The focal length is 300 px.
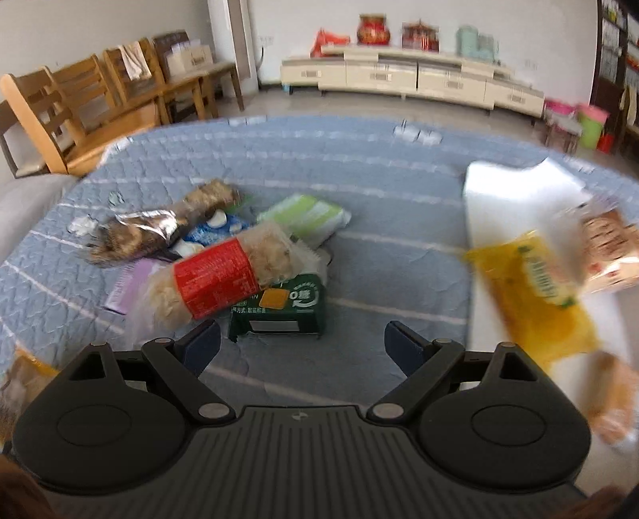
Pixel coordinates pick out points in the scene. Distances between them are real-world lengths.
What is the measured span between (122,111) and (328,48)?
5.299ft

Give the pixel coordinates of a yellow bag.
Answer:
(535, 300)

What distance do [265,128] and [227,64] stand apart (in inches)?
79.04

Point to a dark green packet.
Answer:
[280,308]

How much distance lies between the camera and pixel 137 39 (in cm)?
133.4

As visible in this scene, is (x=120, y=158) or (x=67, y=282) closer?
(x=67, y=282)

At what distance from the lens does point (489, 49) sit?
1.475 meters

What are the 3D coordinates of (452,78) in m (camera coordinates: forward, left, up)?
(1.697, -1.029, 1.361)

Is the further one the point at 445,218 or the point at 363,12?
the point at 363,12

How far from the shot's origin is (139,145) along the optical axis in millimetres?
397

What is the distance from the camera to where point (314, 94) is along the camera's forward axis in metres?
2.225

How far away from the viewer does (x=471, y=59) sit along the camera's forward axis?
5.166 ft

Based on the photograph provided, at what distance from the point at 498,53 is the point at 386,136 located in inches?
90.04

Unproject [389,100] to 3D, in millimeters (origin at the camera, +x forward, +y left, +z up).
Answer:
(2038, -609, 1285)

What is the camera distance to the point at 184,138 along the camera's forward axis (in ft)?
1.239

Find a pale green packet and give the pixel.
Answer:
(306, 218)

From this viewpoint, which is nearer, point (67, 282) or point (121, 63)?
point (67, 282)

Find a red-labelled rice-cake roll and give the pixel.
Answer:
(218,280)

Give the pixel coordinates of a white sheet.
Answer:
(515, 188)

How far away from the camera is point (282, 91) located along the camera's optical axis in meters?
2.347

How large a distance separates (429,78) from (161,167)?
7.170 ft

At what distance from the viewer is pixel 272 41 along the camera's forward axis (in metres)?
2.059
